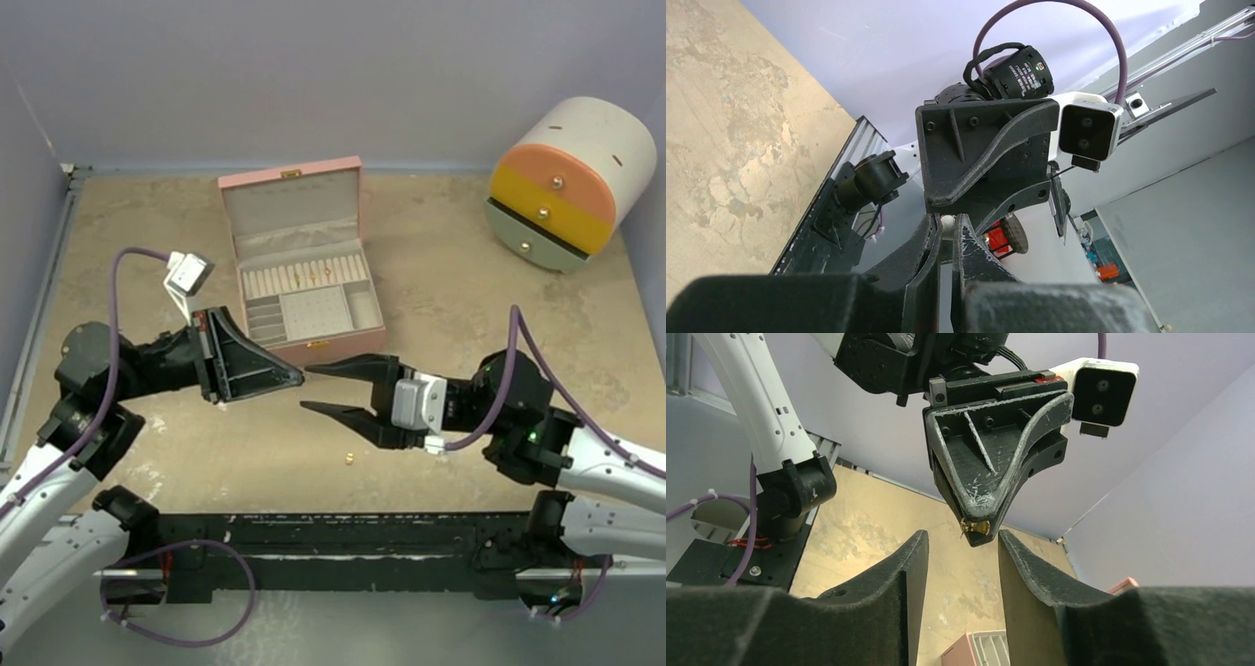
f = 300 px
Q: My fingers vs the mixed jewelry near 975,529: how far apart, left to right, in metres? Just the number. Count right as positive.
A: 0.006
